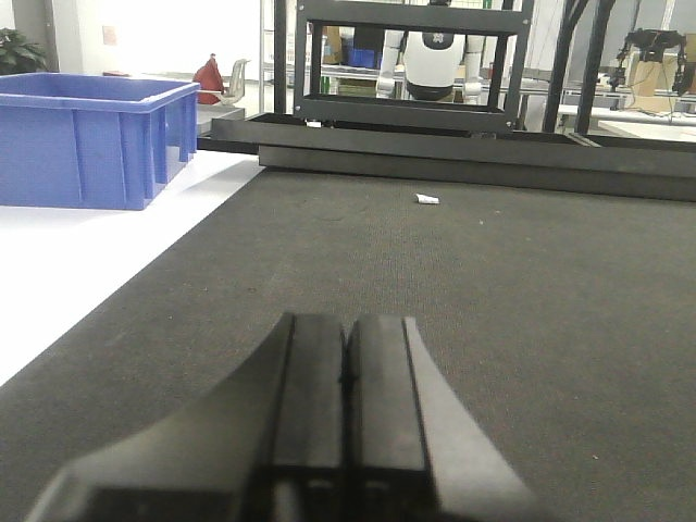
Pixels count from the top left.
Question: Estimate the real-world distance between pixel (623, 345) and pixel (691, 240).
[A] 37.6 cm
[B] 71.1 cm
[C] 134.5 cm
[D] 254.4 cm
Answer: [A]

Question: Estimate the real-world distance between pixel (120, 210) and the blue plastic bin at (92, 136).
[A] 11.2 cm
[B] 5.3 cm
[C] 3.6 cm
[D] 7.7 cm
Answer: [A]

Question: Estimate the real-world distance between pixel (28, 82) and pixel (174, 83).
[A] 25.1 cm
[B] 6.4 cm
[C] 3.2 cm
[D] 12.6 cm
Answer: [A]

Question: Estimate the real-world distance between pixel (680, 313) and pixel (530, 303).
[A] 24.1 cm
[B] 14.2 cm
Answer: [B]

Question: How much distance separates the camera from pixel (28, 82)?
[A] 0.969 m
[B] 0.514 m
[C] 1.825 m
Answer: [A]

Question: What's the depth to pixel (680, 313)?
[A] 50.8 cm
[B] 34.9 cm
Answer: [A]

